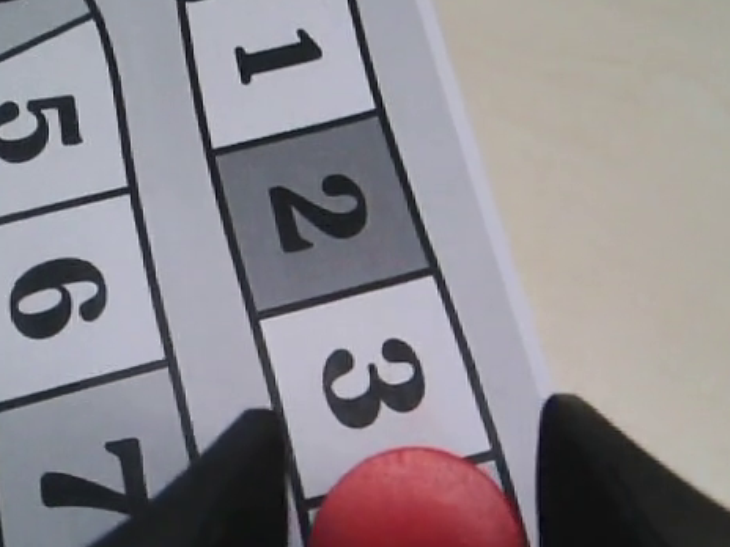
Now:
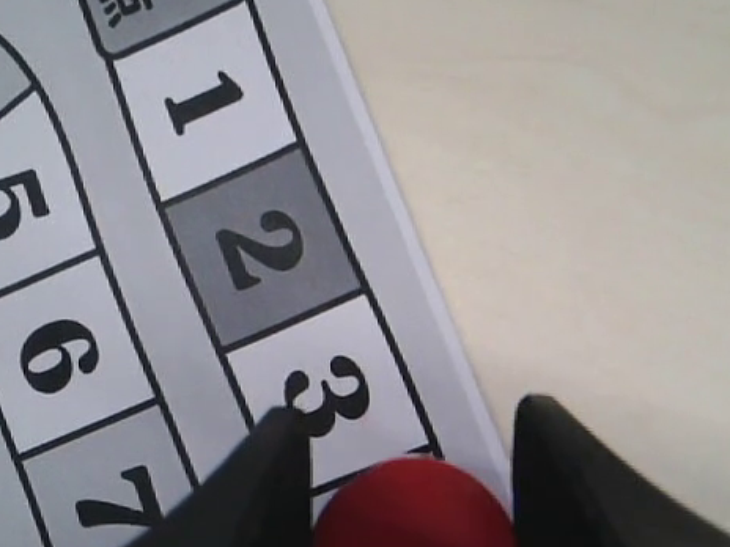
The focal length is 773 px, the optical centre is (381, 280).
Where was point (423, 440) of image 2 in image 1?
[485, 446]
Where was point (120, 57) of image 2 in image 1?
[194, 0]
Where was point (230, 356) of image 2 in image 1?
[264, 323]
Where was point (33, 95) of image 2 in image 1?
[90, 22]
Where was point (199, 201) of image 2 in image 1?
[255, 154]
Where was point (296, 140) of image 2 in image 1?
[375, 108]
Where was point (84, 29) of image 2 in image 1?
out of view
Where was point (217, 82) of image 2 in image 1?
[296, 39]
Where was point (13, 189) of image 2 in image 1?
[44, 112]
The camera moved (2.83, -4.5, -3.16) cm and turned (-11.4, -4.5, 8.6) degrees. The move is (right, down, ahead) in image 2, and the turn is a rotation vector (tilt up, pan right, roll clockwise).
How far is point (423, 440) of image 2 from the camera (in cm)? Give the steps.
Match in image 1: (485, 446)
Lens distortion: small
Without the rotation = (485, 446) rotated by (11.4, 4.5, -8.6) degrees = (557, 270)
Shift in y = 270 - 440 = -170 px
Pixels from centre = 270 - 280 = -10 px
Depth = (focal length * move down - pixels from centre * move ahead) / shift = (773 * (-4.5) - (-10) * (-3.16)) / (-170) = (-3478.5 - 31.6) / (-170) = -3510.1 / (-170) = 20.6 cm
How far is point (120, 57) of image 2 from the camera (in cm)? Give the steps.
Match in image 1: (194, 0)
Lens distortion: small
Without the rotation = (194, 0) rotated by (11.4, 4.5, -8.6) degrees = (188, -152)
Shift in y = -152 - 57 = -209 px
Pixels from centre = -152 - 280 = -432 px
Depth = (focal length * move down - pixels from centre * move ahead) / shift = (773 * (-4.5) - (-432) * (-3.16)) / (-209) = (-3478.5 - 1365.12) / (-209) = -4843.62 / (-209) = 23.2 cm
